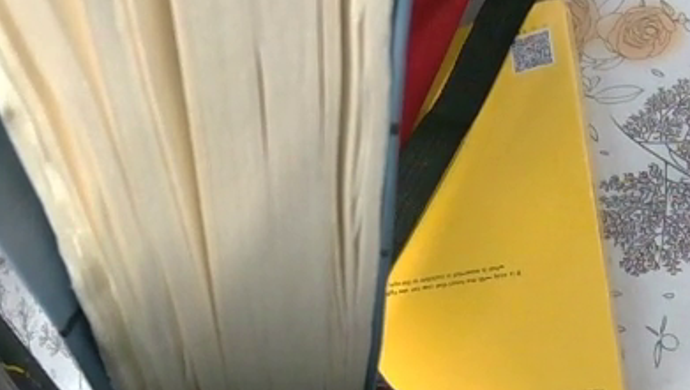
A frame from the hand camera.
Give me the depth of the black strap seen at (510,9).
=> Maybe 384 mm.
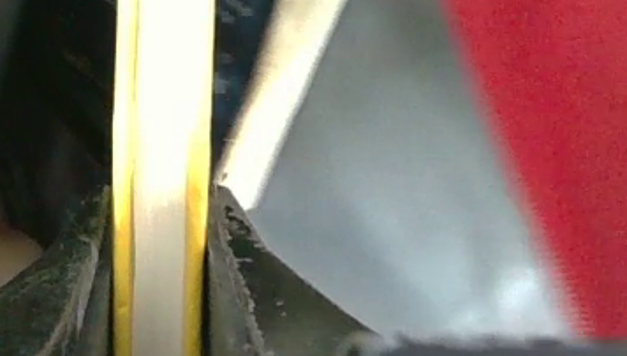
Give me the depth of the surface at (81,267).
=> Maybe 99 mm.
